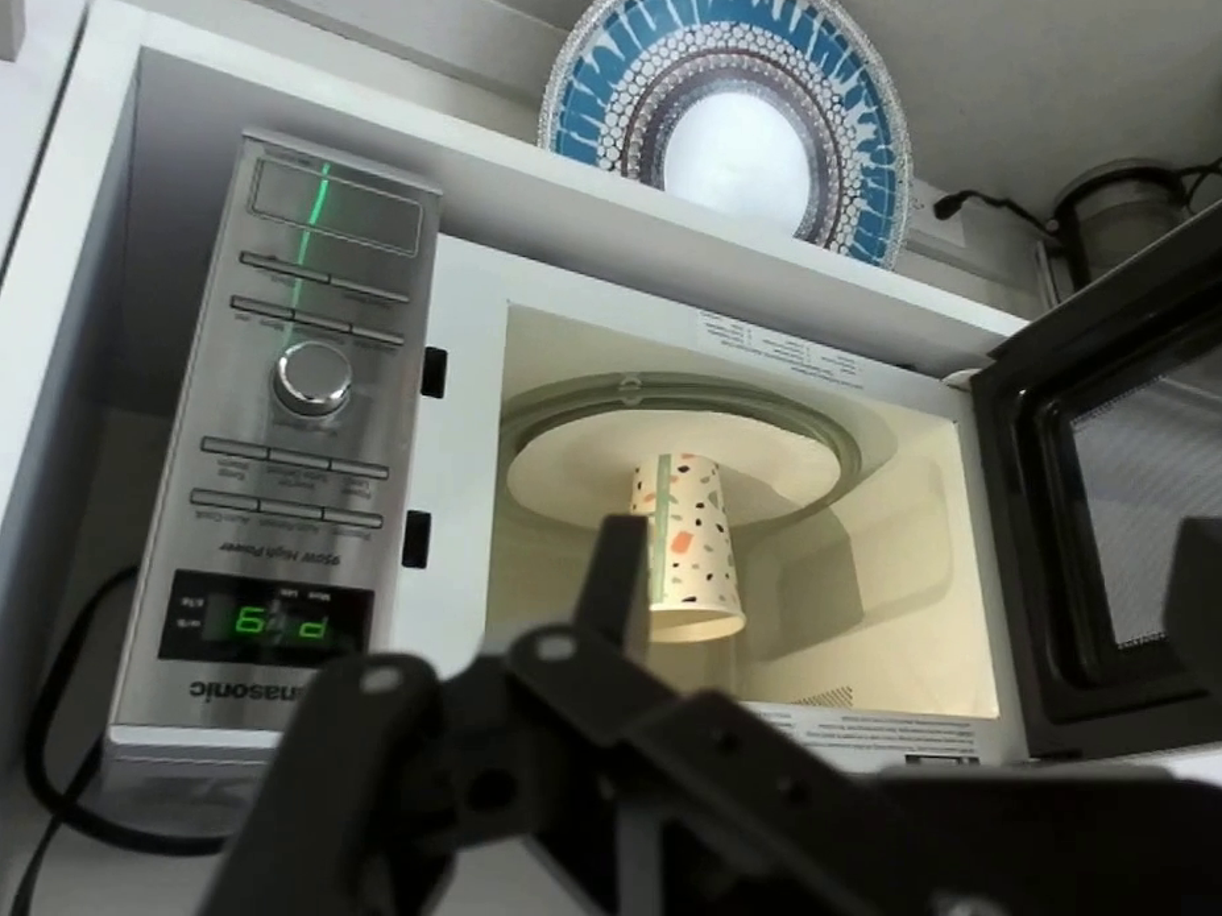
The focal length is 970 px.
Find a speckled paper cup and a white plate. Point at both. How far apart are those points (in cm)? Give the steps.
Speckled paper cup: pixel (704, 535), depth ~ 63.4 cm
White plate: pixel (559, 460), depth ~ 65.0 cm
Offset in the image plane ~ 10.9 cm
Depth offset = 65.0 - 63.4 = 1.6 cm
Total distance = sqrt(offset in the image plane**2 + depth offset**2) = sqrt(10.9**2 + 1.6**2) = 11.0 cm
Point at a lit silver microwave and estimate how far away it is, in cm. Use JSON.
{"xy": [309, 456], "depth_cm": 38.2}
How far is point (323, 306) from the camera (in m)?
0.409
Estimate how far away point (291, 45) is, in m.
0.882
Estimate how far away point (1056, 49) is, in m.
1.073
